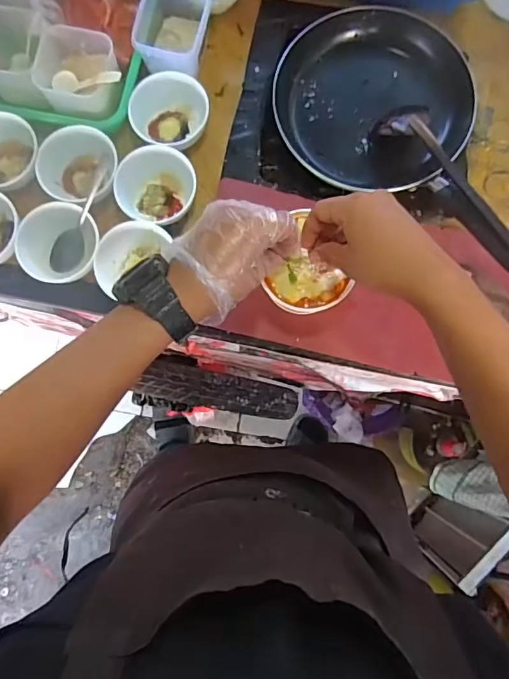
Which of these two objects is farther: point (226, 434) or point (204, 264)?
point (226, 434)

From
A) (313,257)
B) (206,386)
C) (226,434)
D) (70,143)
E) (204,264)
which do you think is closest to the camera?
(204,264)

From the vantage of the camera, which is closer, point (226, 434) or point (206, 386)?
point (206, 386)

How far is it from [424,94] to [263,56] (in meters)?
0.210

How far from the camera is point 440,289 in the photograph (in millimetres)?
380

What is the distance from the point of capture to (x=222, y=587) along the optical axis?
23.6 centimetres

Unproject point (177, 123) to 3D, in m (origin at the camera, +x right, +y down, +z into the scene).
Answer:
(-0.095, -0.266, 0.593)

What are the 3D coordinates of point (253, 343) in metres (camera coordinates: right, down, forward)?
(-0.001, 0.005, 0.575)

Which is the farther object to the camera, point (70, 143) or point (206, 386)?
point (206, 386)

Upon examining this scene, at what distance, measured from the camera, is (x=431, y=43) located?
57.4 centimetres

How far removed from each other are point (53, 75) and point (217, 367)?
644mm

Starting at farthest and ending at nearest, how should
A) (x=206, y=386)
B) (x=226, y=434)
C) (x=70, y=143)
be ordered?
(x=226, y=434) → (x=206, y=386) → (x=70, y=143)

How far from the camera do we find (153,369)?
963 mm

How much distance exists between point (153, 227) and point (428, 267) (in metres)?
0.312

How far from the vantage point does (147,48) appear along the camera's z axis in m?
0.555

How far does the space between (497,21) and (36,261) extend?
0.645m

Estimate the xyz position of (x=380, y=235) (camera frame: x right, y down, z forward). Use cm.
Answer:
(10.3, -8.5, 39.9)

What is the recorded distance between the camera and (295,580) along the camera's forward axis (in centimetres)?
23.8

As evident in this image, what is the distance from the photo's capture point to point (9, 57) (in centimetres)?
60.7

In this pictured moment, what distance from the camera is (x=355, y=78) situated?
610 millimetres

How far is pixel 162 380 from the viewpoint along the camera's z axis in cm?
93.7

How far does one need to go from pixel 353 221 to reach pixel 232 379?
1.974 feet

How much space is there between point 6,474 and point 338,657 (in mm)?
289
